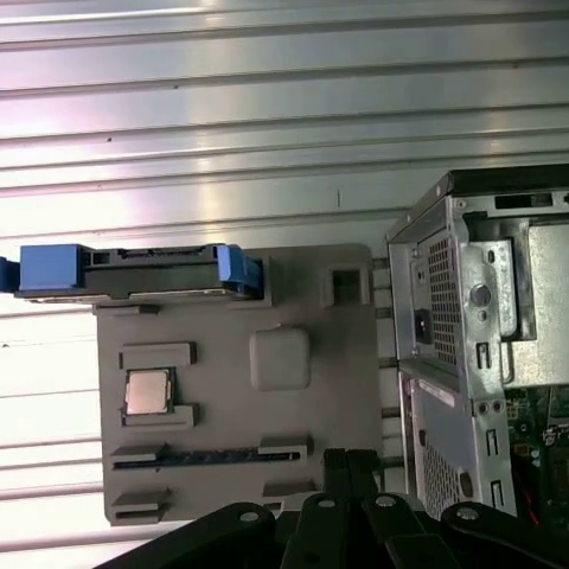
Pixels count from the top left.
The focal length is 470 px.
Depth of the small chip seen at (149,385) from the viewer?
About 357 millimetres
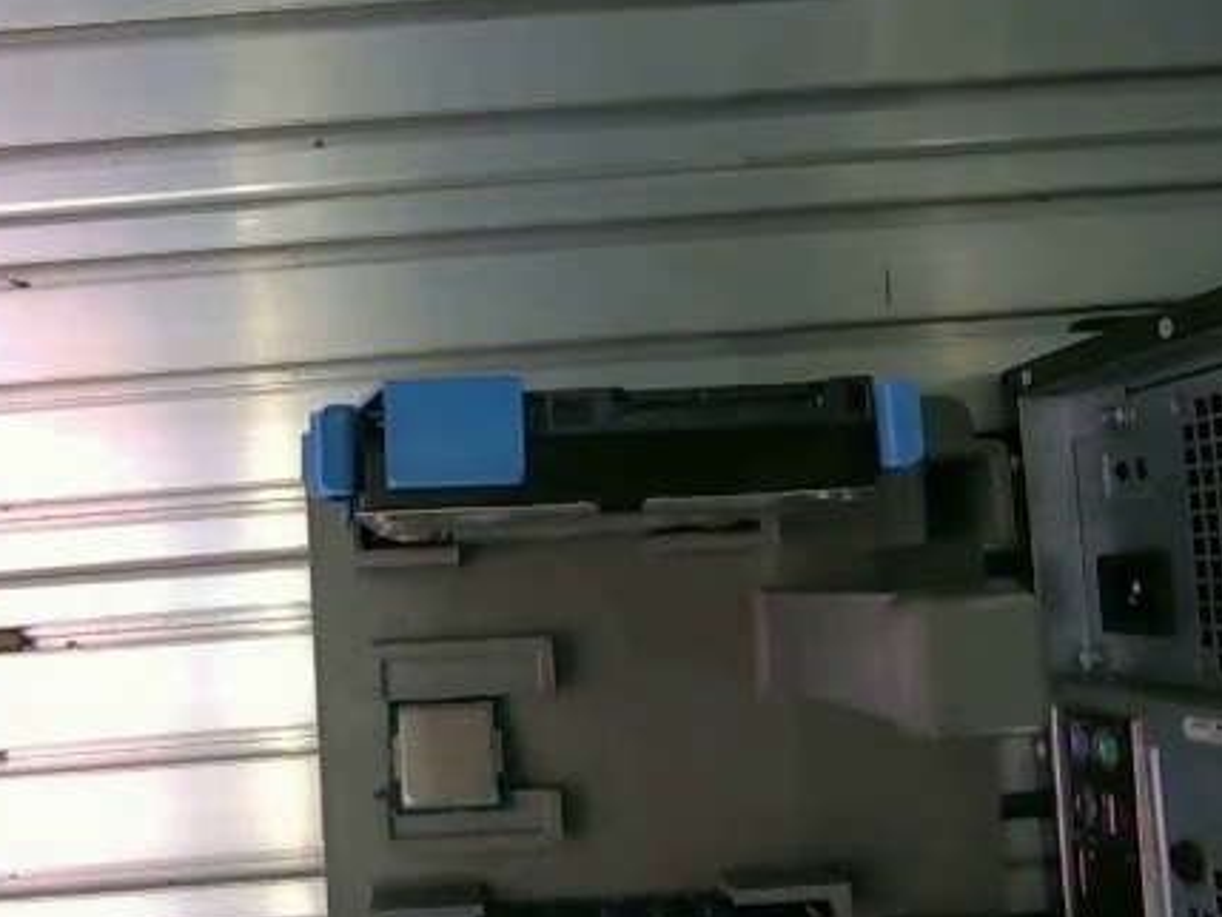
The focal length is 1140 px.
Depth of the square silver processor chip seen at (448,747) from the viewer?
About 352 millimetres
